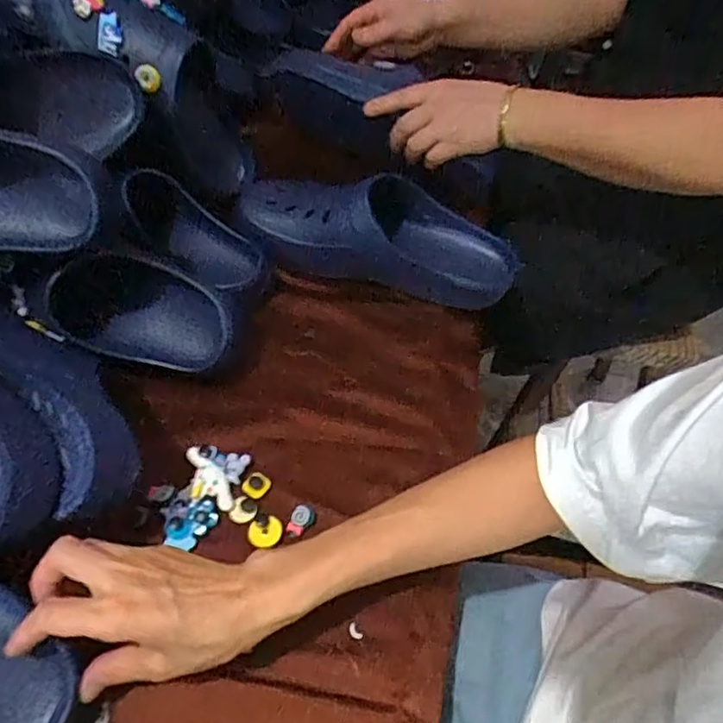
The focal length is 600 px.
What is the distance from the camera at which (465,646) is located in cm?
51.5

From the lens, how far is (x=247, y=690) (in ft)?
1.308

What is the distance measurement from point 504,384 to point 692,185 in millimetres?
373

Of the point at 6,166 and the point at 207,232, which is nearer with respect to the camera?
the point at 6,166

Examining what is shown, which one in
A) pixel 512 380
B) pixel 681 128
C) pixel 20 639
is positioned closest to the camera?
pixel 20 639

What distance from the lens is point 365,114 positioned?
67.0 cm

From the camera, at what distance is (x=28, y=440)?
0.386 m

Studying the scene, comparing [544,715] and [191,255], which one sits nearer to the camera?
[544,715]

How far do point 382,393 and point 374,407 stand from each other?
0.017 m

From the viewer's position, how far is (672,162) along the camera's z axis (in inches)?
20.91

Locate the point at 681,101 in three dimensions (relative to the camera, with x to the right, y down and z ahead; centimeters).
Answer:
(27.4, -22.3, 51.7)

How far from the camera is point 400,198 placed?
25.04 inches

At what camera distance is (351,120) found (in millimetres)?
693

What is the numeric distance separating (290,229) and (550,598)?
0.430 meters

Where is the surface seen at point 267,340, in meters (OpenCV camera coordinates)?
(-0.092, -0.020, 0.585)

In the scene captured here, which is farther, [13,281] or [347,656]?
[13,281]

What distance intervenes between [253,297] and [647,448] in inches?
15.69

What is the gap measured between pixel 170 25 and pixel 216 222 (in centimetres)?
19.5

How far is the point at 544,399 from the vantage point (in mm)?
860

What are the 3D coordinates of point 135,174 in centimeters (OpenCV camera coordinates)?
(-21.9, -18.0, 58.3)

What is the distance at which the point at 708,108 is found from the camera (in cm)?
49.5

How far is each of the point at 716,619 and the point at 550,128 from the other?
1.513 feet

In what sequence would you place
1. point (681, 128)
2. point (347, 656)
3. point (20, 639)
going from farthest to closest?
point (681, 128), point (347, 656), point (20, 639)
